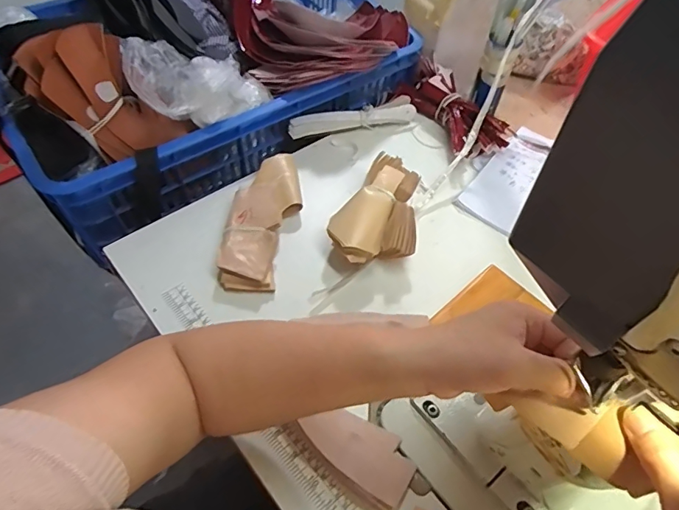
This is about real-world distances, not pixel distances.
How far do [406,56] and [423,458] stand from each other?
0.58m

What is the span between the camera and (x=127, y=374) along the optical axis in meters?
0.32

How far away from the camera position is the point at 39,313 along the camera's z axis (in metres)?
1.32

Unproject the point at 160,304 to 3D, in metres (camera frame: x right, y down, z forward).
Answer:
(-0.194, 0.054, 0.503)

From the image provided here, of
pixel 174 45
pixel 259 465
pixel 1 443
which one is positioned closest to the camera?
pixel 1 443

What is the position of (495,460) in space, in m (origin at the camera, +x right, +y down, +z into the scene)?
(0.141, 0.186, 0.419)

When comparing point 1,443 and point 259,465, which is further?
point 259,465

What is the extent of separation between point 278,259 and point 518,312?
317mm

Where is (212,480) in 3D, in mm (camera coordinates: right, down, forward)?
(-166, 295, 605)

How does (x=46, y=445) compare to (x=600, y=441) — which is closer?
(x=46, y=445)

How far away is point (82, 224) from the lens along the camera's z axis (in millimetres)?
577

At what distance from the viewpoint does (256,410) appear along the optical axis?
34.3 cm

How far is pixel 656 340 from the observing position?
0.16 meters

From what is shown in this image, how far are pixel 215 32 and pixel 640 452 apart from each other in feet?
2.42

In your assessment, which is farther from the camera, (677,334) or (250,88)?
(250,88)

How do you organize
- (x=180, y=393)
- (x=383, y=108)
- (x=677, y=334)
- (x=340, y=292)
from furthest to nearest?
1. (x=383, y=108)
2. (x=340, y=292)
3. (x=180, y=393)
4. (x=677, y=334)

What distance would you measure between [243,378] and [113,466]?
0.306ft

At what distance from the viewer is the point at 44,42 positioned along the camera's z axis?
0.49 m

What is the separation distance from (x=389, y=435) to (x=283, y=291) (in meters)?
0.19

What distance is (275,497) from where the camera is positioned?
1.329 feet

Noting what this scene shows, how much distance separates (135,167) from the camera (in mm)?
548

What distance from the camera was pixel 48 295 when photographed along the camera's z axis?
1333mm

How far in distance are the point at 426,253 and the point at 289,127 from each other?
27.2 cm
